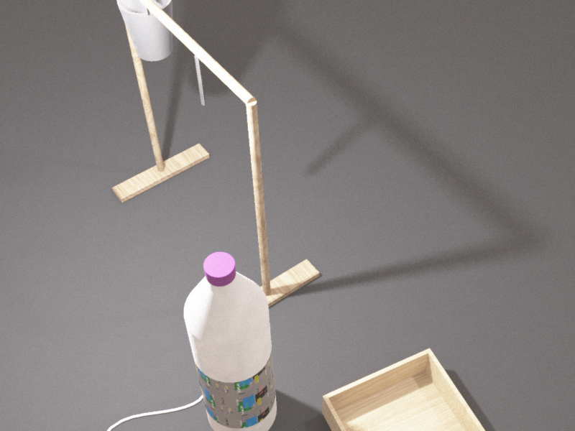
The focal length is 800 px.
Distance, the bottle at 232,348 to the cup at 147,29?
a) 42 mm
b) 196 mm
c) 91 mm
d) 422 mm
d)
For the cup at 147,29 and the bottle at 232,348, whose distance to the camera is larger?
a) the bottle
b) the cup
b)
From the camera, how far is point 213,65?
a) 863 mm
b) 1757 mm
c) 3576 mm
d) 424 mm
a)
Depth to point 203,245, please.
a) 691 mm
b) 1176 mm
b)
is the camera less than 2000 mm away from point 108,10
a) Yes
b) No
a)
